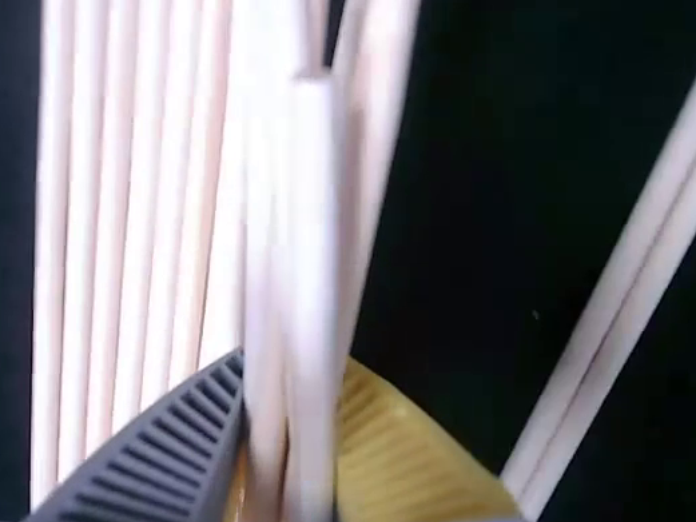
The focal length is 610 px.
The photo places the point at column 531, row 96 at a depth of 10.7 cm.
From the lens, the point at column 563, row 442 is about 12.8 cm away.
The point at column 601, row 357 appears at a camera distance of 12.3 cm.
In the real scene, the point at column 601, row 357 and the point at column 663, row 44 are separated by 5.8 cm, point to point.
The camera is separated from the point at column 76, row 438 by 12.9 cm.
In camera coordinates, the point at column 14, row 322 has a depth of 11.9 cm.
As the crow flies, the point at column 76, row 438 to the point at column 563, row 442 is 10.3 cm.
